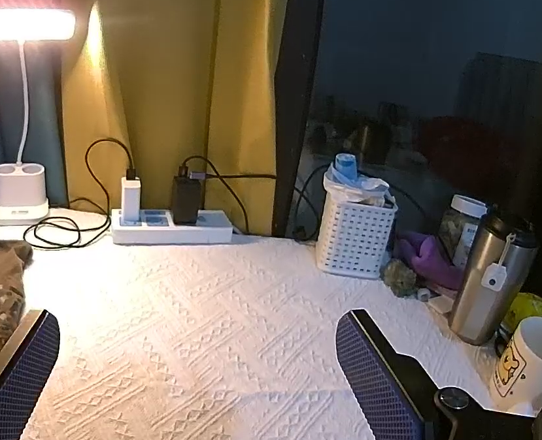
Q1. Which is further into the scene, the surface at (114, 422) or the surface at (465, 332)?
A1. the surface at (465, 332)

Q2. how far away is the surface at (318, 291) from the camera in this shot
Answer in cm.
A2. 56.6 cm

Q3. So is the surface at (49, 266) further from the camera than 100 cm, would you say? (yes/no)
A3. no

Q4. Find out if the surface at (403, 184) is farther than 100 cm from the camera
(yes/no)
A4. no

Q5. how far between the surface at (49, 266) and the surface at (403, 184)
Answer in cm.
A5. 63.3 cm

